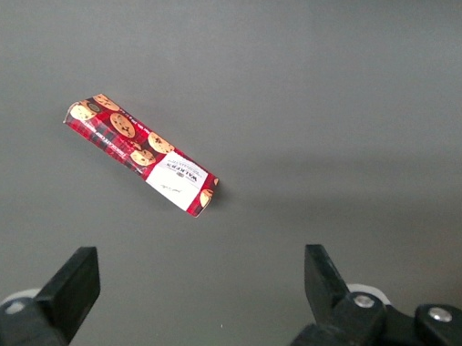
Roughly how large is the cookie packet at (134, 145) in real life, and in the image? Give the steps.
Actual size ≈ 23.6 cm
Edge pixels: (75, 102), (210, 201)
Size in the image = √((210 - 75)² + (201 - 102)²) = 167 px
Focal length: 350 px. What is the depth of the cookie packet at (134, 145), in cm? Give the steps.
Distance from the camera = focal length × actual size / size in the image = 350 × 23.6 / 167 = 49.5 cm
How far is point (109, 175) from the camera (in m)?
0.560
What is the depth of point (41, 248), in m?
0.584
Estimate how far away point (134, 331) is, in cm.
61.9
